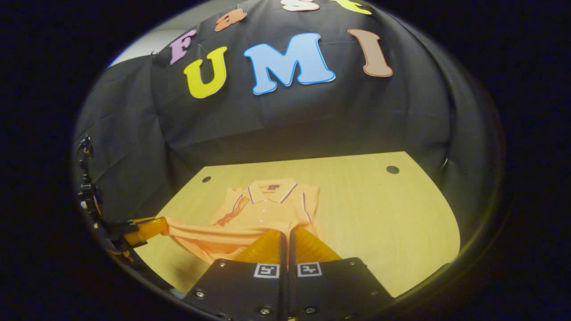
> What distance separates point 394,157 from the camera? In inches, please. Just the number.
19.0
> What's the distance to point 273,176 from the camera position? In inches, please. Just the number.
21.7
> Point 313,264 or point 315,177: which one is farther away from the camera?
point 315,177
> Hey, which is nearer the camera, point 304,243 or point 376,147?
point 304,243
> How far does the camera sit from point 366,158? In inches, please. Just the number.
20.8
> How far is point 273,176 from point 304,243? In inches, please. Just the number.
17.7
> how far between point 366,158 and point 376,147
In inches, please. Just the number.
3.5
